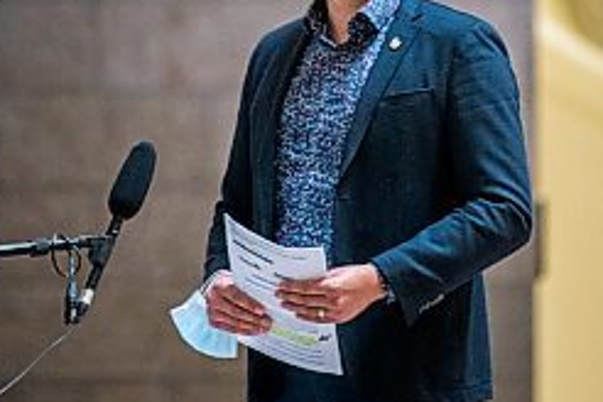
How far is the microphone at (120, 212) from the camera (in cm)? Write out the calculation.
Edges: (154, 146), (63, 320)
Physical size across the line of sight: about 31.4 cm
Apparent size = sqrt((154 - 63)^2 + (320 - 146)^2) = 196 px
Focal length: about 4150 px
Depth = focal length * physical size / apparent size = 4150 * 31.4 / 196 = 664.8 cm
